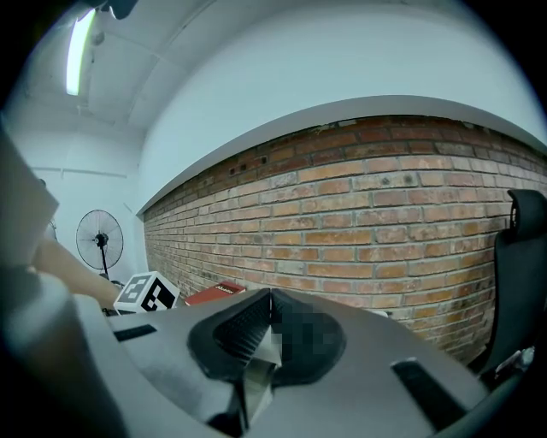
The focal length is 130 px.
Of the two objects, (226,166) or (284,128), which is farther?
(226,166)

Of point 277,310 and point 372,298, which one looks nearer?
point 277,310

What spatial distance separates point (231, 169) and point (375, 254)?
0.720 m

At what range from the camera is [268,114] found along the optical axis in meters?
0.363

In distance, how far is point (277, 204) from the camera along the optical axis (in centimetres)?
50.8

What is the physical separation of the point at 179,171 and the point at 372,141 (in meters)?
0.950

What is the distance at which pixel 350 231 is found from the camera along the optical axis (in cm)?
38.5

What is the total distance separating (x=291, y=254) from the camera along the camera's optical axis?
1.576 feet

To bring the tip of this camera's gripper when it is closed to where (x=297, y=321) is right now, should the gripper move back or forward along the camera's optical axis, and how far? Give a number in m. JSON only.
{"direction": "back", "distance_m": 0.035}

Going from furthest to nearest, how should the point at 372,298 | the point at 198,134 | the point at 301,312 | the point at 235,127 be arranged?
the point at 198,134 → the point at 235,127 → the point at 372,298 → the point at 301,312

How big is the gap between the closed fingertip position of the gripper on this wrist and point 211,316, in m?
0.055

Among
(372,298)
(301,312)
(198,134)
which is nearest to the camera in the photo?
(301,312)

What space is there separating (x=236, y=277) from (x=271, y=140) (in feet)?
2.207

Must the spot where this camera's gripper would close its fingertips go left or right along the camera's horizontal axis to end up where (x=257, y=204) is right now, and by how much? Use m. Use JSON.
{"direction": "left", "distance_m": 0.062}

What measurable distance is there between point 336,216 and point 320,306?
1.255ft

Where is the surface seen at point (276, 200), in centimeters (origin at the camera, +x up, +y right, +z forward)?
(7.9, 1.1, 51.0)

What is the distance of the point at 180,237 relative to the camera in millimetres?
890

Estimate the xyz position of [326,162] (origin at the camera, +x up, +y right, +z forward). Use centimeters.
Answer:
(20.4, 18.6, 41.9)

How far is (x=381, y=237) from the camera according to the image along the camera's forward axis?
0.338m

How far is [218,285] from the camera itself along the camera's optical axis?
0.593 metres

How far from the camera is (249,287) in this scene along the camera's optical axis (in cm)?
57.4

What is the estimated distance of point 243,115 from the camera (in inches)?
16.28

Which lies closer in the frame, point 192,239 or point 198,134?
point 198,134

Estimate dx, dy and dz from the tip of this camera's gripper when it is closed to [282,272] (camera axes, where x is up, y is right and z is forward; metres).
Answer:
(-0.156, 0.042, 0.390)

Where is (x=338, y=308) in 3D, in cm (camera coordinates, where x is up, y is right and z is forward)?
(-6.0, 4.4, 7.2)

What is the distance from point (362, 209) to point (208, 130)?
733 millimetres

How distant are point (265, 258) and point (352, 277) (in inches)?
13.43
